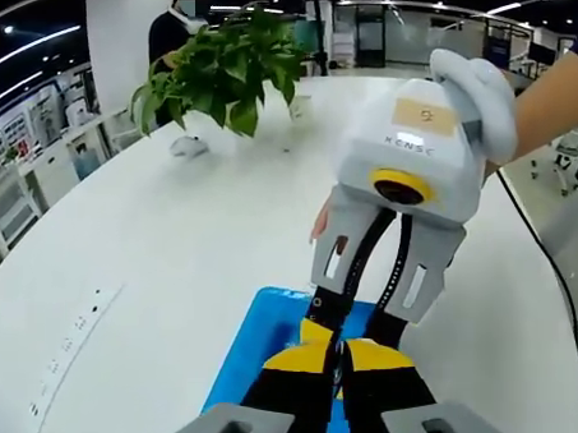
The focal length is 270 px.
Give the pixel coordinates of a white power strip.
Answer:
(68, 346)

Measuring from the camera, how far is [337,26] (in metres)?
5.259

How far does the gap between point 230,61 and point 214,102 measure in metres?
0.083

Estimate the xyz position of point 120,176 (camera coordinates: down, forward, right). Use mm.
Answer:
(-112, 661, -490)

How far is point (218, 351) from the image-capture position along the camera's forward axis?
0.236 meters

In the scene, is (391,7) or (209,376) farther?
(391,7)

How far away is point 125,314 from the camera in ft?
0.924

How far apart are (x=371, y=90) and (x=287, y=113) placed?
20.38 inches

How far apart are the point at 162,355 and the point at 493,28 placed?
6.934 meters

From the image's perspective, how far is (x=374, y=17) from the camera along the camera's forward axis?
15.611 ft

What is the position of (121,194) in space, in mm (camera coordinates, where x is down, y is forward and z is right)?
(-53, 561, -409)

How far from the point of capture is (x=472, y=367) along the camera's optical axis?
17.3 cm

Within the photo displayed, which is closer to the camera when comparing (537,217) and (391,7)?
(537,217)

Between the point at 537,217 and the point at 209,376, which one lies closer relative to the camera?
the point at 209,376

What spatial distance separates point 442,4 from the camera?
3.814 metres

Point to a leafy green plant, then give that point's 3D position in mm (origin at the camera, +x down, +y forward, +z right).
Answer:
(222, 70), at (-263, 434, -131)

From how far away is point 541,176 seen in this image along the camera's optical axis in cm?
165.2

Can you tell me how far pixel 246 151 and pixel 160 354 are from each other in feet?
1.615

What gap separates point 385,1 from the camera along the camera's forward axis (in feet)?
14.449
